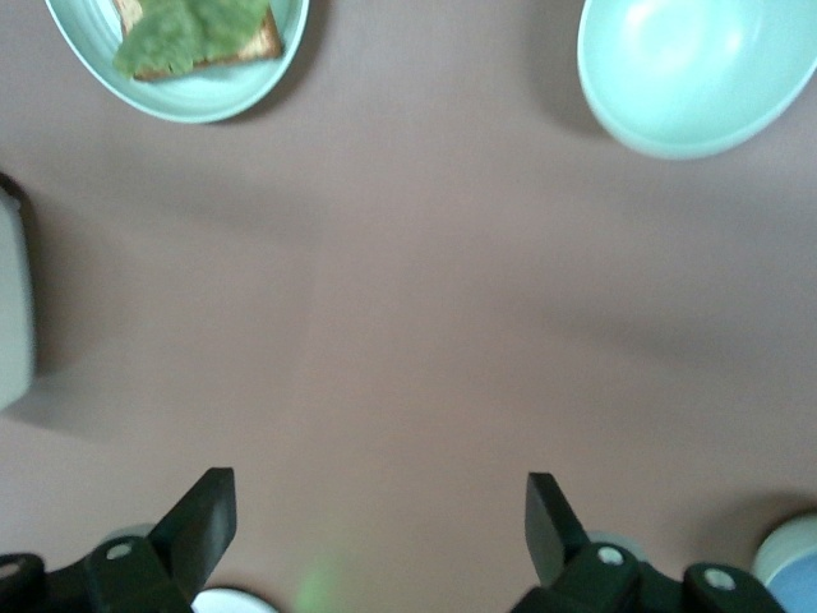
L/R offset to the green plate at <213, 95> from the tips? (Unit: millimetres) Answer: 142 mm to the left, roughly.
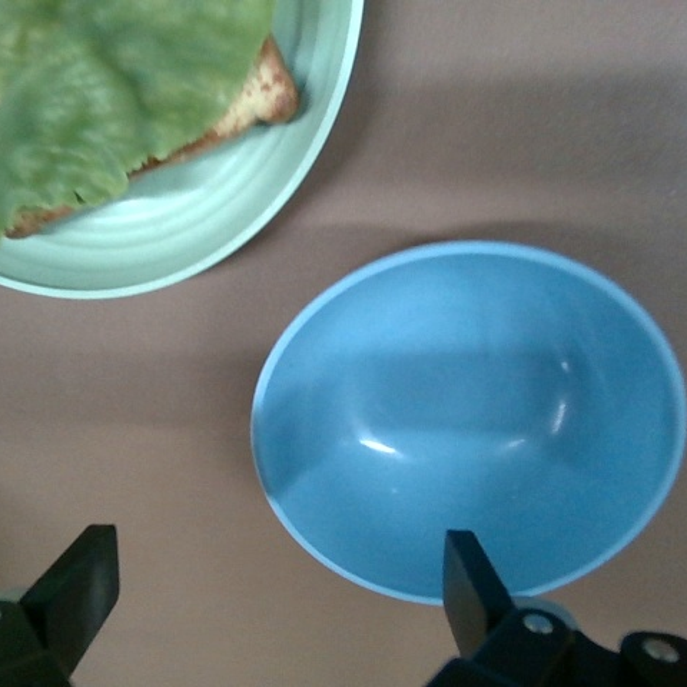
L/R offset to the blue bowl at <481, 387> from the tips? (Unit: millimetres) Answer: 76 mm to the right, roughly.
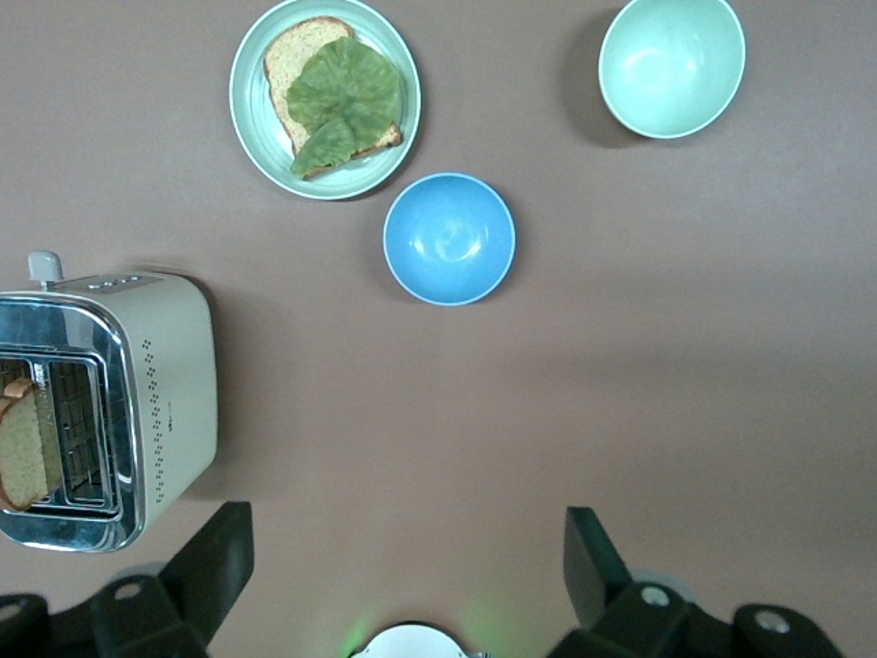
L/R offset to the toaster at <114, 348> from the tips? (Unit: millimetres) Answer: 274 mm to the left, roughly.
